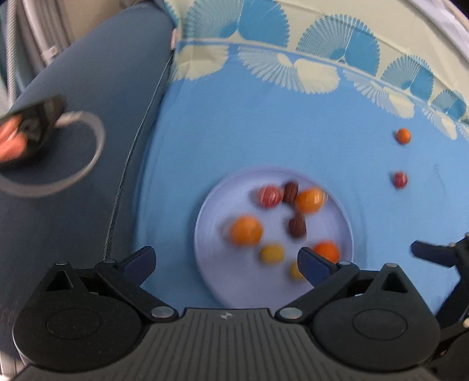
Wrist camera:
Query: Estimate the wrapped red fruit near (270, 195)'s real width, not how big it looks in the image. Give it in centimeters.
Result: 3.3
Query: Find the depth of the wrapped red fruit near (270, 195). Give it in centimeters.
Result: 26.7
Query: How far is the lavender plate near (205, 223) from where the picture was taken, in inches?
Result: 9.8
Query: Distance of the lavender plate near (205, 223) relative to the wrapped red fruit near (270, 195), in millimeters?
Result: 86
